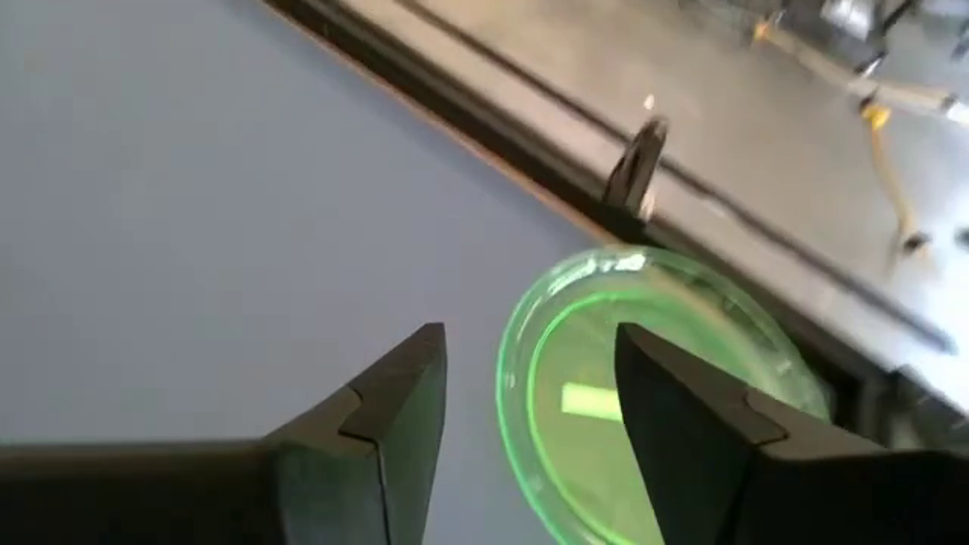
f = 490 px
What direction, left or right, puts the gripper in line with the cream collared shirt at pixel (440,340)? no cream collared shirt in this image
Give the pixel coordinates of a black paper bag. can't see any black paper bag
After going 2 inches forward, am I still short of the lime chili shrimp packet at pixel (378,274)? lime chili shrimp packet not found
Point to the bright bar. (589,400)
